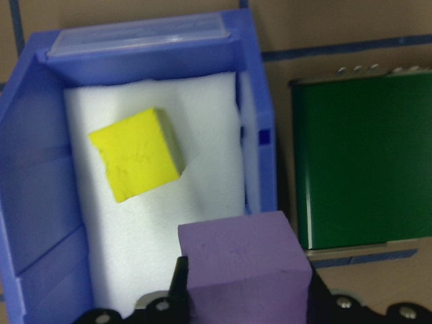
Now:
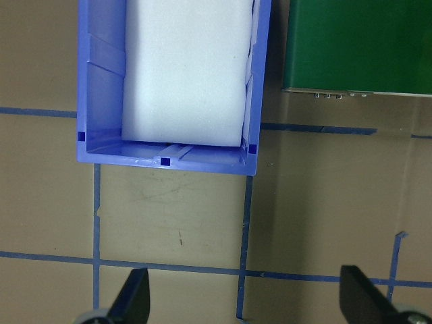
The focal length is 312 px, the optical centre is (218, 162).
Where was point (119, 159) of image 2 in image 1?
out of view
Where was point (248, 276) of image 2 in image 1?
out of view
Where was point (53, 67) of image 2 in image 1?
out of view
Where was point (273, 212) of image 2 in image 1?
out of view
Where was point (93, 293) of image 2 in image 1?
out of view
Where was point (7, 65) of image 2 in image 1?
out of view
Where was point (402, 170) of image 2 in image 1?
out of view
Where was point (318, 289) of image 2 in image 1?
out of view
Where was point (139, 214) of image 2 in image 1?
out of view
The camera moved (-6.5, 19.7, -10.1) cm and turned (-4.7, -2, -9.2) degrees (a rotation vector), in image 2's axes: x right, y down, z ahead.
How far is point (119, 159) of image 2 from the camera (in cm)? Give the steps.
In image 1: out of view, so can't triangulate
Estimated depth ≈ 34.5 cm
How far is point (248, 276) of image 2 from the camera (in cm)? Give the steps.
In image 1: out of view, so can't triangulate
Estimated depth ≈ 50.3 cm
